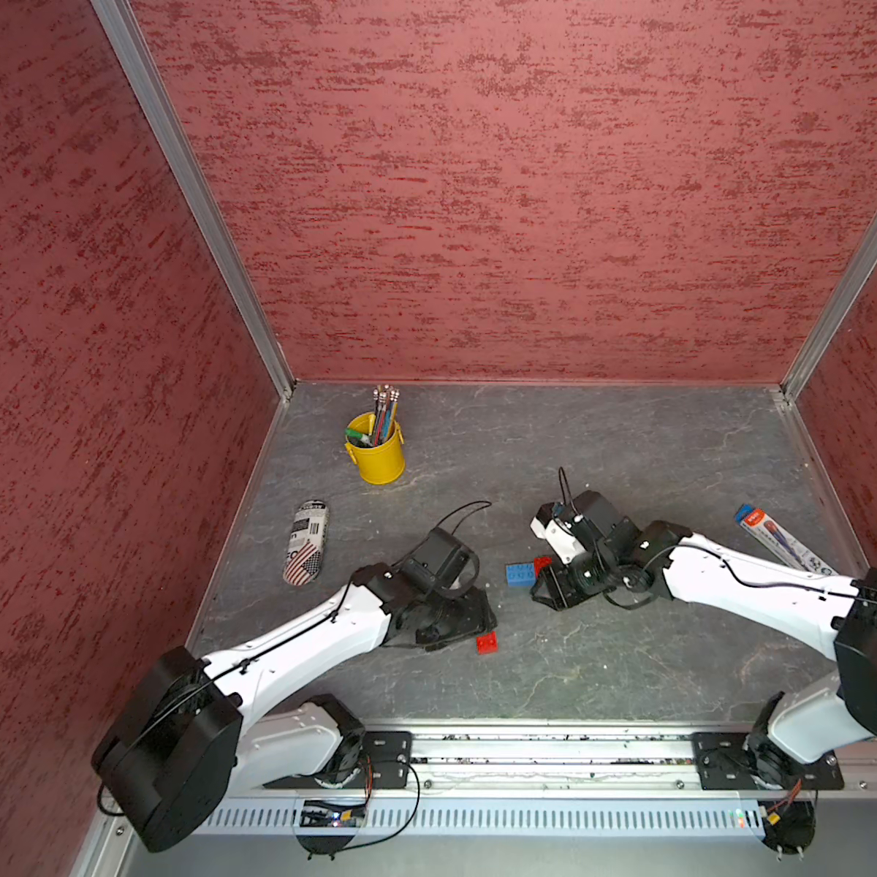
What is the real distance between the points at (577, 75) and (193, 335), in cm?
75.3
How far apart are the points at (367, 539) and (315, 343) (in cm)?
47.5
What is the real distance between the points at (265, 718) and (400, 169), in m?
0.810
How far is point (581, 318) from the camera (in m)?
1.122
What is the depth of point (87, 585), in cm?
69.3
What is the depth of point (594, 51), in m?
0.749
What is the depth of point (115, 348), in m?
0.741
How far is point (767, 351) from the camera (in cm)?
119.7
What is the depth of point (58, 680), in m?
0.650
